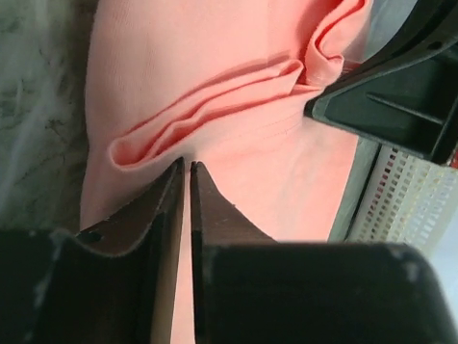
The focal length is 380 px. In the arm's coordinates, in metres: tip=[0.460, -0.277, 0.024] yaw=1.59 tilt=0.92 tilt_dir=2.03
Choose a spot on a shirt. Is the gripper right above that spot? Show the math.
Shirt: pixel (212, 96)
Going straight down, the gripper lands at: (168, 159)
Error right in the picture ≈ 0.010 m
Error up in the picture ≈ 0.030 m
Picture right, in the arm's axes = (cos(yaw), sin(yaw)) = (cos(1.59), sin(1.59)) = (-0.019, 1.000)
Picture up, in the arm's axes = (-sin(yaw), cos(yaw)) = (-1.000, -0.019)
Move = error right * picture right + error up * picture up = 0.010 * (-0.019, 1.000) + 0.030 * (-1.000, -0.019) = (-0.030, 0.009) m
Target = tip + move = (0.460, -0.277) + (-0.030, 0.009) = (0.430, -0.268) m
Distance to move = sqrt((-0.030)^2 + 0.009^2) = 0.031 m
Lined up (within 0.02 m)? 0.031 >= 0.02, so no
